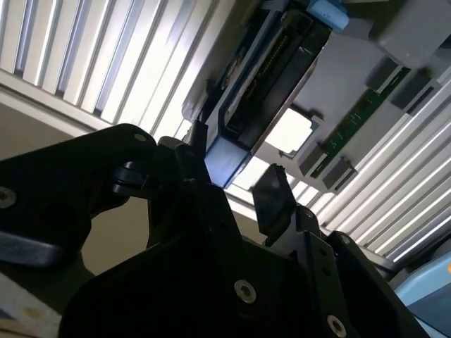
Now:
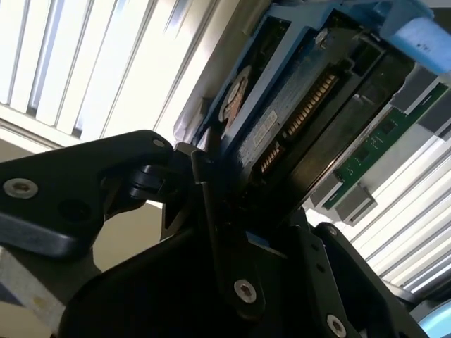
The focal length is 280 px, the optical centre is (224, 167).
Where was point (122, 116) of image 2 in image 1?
[137, 98]
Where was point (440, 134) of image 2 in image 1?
[408, 111]
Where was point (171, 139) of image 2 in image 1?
[179, 118]
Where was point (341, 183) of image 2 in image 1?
[326, 155]
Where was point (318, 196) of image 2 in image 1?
[306, 167]
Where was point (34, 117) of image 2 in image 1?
[61, 98]
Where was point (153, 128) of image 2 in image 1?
[163, 108]
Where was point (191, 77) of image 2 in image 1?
[196, 63]
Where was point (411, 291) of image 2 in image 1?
[393, 260]
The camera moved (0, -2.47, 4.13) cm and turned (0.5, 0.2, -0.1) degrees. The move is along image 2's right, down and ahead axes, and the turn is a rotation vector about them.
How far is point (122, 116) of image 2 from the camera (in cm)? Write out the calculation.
In image 1: (137, 98)
Lens distortion: small
With the camera's turn undone = (137, 98) rotated by (-0.5, -0.2, 0.1) degrees = (136, 100)
Shift in y = 100 - 116 = -16 px
Pixels from centre = 100 - 167 = -67 px
Depth = (focal length * move down - pixels from centre * move ahead) / shift = (280 * (-2.47) - (-67) * 4.13) / (-16) = (-691.6 - (-276.71)) / (-16) = -414.89 / (-16) = 25.9 cm
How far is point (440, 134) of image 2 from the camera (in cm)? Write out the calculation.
In image 1: (408, 111)
Lens distortion: small
With the camera's turn undone = (408, 111) rotated by (-0.5, -0.2, 0.1) degrees = (406, 114)
Shift in x = 406 - 440 = -34 px
Pixels from centre = 406 - 224 = 182 px
Depth = (focal length * move right - pixels from centre * move ahead) / shift = (280 * 0 - 182 * 4.13) / (-34) = (0 - 751.66) / (-34) = -751.66 / (-34) = 22.1 cm
